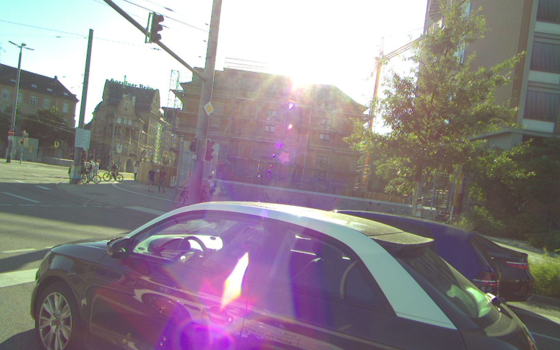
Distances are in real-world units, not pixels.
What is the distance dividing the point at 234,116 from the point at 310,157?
9387 millimetres

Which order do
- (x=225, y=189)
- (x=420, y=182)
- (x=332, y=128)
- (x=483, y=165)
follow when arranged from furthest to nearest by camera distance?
(x=332, y=128)
(x=225, y=189)
(x=420, y=182)
(x=483, y=165)

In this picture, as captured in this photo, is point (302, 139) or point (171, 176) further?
point (302, 139)

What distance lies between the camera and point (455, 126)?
8780 millimetres

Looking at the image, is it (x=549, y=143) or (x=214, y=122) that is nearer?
(x=549, y=143)

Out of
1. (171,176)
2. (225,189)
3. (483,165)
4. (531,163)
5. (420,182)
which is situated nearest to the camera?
(483,165)

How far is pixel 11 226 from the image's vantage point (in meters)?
7.37

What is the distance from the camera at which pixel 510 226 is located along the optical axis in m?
23.1

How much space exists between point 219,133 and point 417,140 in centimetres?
3028

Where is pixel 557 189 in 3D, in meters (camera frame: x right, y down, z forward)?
(17.62, 0.89, 22.88)

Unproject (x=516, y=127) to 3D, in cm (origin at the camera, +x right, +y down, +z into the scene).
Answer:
(546, -104, 834)

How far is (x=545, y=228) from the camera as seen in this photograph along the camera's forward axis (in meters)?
22.4

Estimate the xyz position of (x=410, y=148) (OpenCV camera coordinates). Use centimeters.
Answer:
(342, -65, 928)

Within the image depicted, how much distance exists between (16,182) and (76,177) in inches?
164

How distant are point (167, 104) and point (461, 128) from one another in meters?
32.4

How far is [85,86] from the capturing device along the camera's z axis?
77.2 feet

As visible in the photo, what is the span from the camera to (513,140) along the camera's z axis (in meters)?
27.2

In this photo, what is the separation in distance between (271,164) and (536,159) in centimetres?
2695

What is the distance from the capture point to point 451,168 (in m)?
9.41

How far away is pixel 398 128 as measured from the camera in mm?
9358

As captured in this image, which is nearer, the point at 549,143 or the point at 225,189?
the point at 225,189

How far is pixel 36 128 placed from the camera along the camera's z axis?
229 feet

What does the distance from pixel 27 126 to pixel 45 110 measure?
17.0 ft
